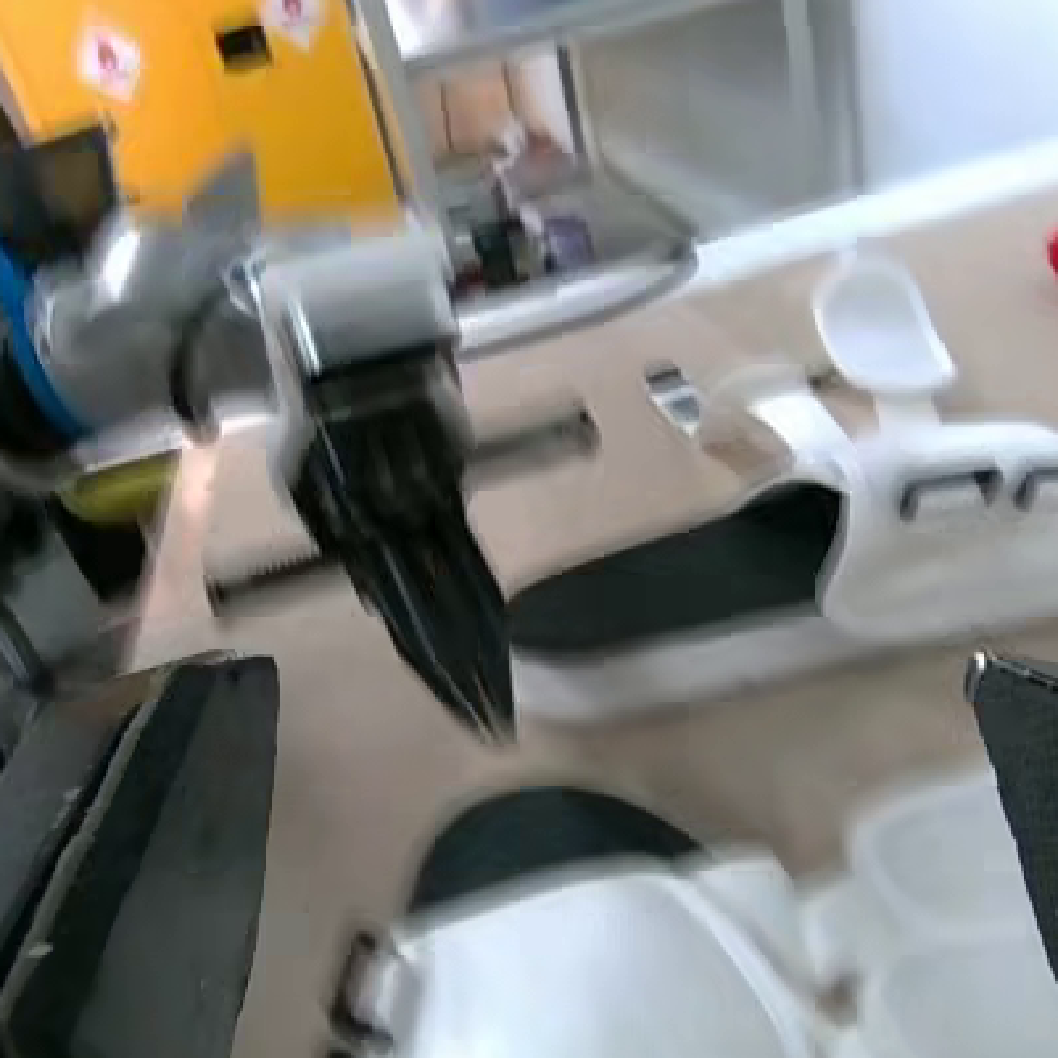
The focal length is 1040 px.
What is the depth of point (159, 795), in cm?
6.8
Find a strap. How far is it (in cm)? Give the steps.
Location: (985, 523)
Endpoints: (965, 426), (979, 626)
Size in pixels = sqrt((979 - 965)^2 + (626 - 426)^2) = 200 px
Physical size: about 6.7 cm
Depth = focal length * physical size / size in pixels = 1040 * 6.7 / 200 = 34.8 cm
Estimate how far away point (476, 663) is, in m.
0.280
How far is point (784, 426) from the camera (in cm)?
38.2
